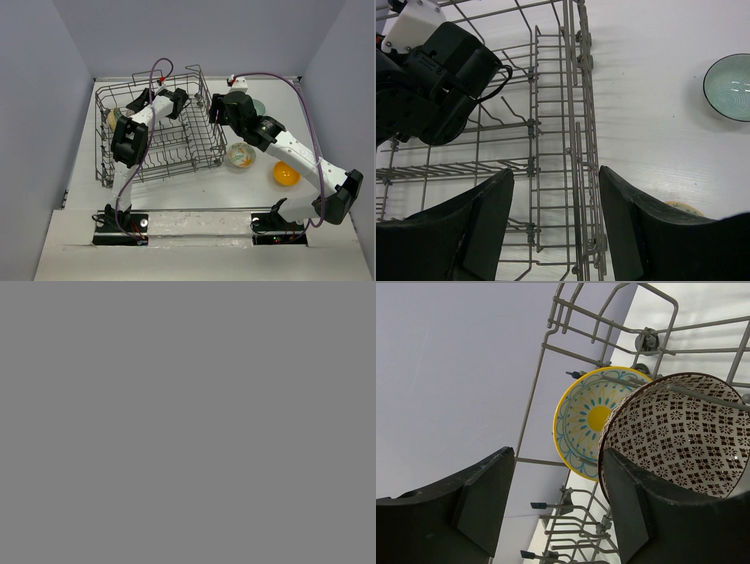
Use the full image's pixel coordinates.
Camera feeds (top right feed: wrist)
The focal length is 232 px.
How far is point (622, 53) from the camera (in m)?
0.458
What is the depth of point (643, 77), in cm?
43.8
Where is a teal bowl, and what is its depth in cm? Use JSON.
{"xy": [729, 86], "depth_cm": 38.0}
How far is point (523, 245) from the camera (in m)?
0.388
